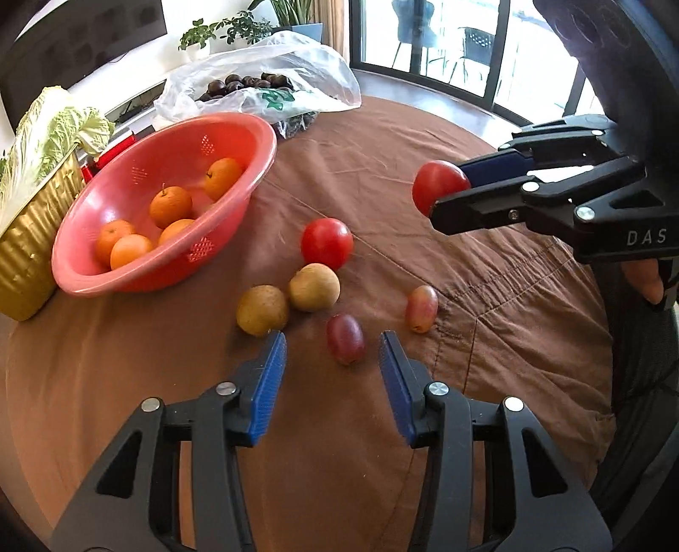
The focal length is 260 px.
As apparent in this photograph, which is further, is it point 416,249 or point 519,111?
point 519,111

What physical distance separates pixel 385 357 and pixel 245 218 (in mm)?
144

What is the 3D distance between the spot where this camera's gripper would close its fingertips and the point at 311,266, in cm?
4.0

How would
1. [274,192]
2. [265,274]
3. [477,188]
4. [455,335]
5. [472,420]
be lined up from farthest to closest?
[274,192], [265,274], [455,335], [477,188], [472,420]

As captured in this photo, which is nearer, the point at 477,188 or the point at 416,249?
the point at 477,188

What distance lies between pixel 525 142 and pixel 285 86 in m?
0.33

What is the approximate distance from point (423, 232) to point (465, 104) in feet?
7.13

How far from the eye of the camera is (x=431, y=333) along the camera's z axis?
134mm

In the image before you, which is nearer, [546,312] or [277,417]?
[277,417]

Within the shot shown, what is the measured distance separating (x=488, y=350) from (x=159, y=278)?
19.2 cm

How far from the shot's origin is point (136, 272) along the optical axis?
94 millimetres

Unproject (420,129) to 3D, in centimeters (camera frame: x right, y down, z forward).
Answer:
(11.0, -17.5, 27.5)

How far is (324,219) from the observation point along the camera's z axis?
0.490 ft

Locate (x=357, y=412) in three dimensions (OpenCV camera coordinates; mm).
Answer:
(13, 68, 113)

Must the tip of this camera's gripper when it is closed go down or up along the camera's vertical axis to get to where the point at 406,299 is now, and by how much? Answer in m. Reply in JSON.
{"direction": "up", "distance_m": 0.019}

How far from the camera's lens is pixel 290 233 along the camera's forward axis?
17.9 cm

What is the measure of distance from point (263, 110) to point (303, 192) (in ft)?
0.33

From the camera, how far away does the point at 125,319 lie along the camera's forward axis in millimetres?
141

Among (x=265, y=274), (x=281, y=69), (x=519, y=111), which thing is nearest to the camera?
(x=265, y=274)

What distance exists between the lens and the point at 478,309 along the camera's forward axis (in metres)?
0.14

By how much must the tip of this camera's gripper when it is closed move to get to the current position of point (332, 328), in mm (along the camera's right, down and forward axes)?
(0, -7, -3)

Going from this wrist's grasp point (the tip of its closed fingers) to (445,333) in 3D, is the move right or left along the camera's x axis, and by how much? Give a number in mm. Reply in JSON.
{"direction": "right", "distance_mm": 64}

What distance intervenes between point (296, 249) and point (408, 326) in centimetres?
8.6

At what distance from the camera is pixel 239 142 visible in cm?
18.5

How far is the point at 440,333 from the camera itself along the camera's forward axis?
0.438 feet

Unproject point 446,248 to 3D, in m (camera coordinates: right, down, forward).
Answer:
(0.079, -0.016, 0.168)

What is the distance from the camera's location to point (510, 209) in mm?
82
